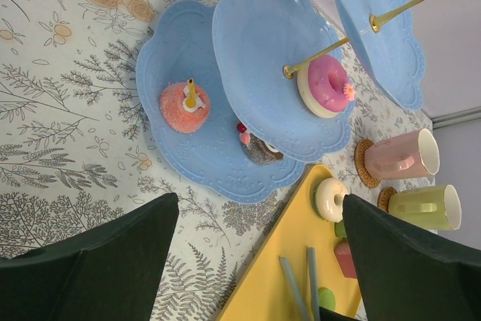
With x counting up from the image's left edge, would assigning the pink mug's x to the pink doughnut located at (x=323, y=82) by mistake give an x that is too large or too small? too large
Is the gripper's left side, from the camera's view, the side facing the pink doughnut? no
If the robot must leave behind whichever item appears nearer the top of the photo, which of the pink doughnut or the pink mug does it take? the pink mug
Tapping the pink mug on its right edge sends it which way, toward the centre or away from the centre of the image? toward the centre
